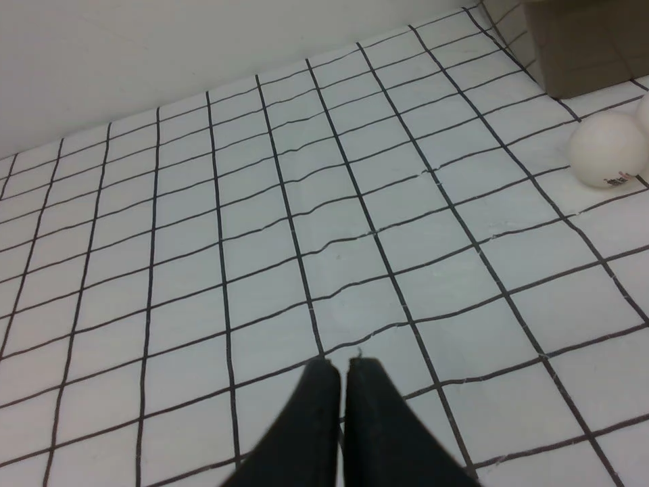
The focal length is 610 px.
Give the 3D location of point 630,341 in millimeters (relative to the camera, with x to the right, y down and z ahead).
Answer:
(134, 43, 267)

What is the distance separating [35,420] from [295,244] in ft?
0.56

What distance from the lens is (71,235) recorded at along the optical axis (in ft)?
1.49

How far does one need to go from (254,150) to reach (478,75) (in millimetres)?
180

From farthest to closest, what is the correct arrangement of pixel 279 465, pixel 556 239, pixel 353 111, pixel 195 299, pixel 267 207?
pixel 353 111 > pixel 267 207 > pixel 195 299 > pixel 556 239 > pixel 279 465

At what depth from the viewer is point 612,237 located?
313 mm

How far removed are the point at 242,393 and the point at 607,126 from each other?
0.24 m

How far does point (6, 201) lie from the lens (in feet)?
1.71

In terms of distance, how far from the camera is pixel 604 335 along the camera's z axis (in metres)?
0.27

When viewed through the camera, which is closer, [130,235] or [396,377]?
[396,377]

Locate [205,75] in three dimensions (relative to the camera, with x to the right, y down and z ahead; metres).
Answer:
(-0.108, -0.153, 0.559)

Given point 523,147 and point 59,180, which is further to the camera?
point 59,180

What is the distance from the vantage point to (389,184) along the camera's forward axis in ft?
1.30

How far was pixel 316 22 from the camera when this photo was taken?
539 millimetres

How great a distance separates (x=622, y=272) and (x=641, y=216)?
42 mm

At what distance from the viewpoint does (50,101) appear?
556mm

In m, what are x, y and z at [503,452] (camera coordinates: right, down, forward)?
(0.072, 0.084, 0.245)

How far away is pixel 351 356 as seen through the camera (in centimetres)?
30.1

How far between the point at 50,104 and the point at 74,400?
0.33 m

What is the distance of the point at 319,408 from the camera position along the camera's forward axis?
9.4 centimetres

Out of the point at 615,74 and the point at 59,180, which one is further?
the point at 59,180

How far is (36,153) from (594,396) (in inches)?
20.42

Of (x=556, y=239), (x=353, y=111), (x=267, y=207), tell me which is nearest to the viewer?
(x=556, y=239)
